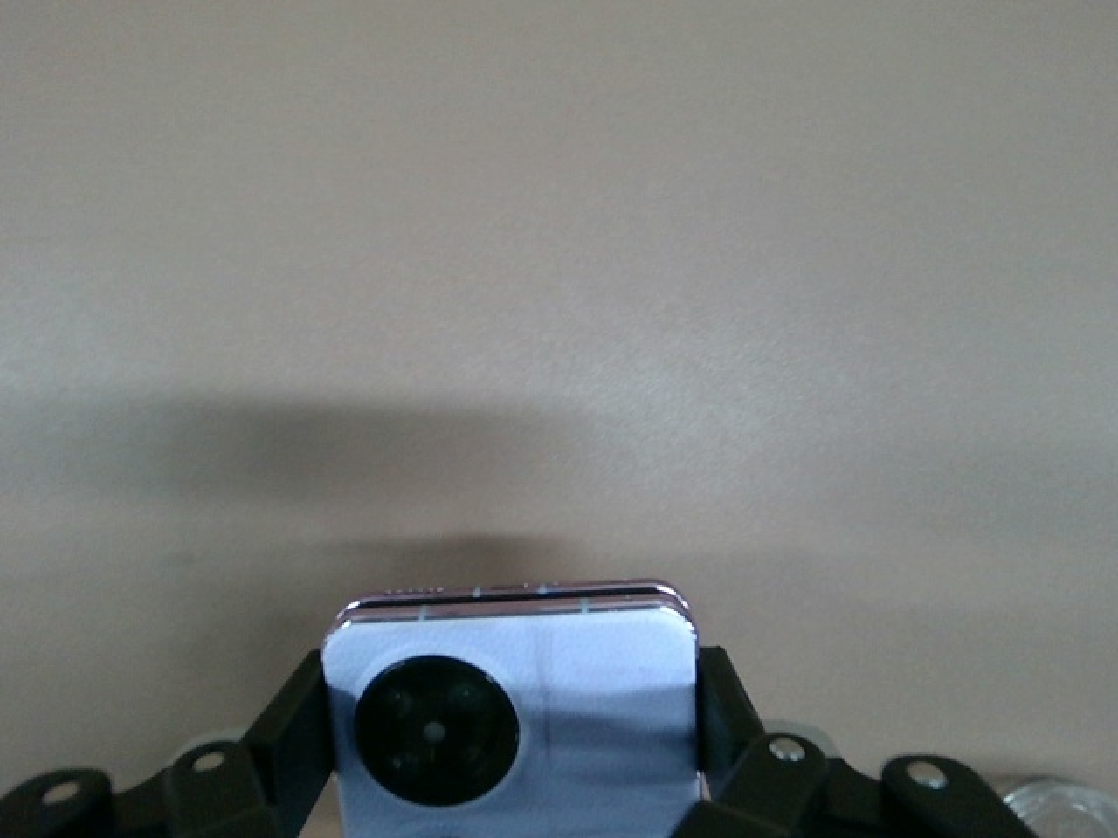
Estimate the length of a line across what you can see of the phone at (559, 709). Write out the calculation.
Actual size ~ 7.2 cm
Opposite edges: (333, 712), (696, 708)
Apparent size = sqrt((696 - 333)**2 + (712 - 708)**2) = 363 px
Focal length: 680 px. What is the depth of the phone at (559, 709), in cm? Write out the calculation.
Depth = focal length * actual size / apparent size = 680 * 7.2 / 363 = 13.5 cm
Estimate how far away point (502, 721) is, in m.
0.129
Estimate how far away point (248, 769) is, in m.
0.106
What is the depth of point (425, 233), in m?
0.218
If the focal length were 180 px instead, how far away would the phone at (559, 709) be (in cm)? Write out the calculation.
Depth = focal length * actual size / apparent size = 180 * 7.2 / 363 = 3.6 cm
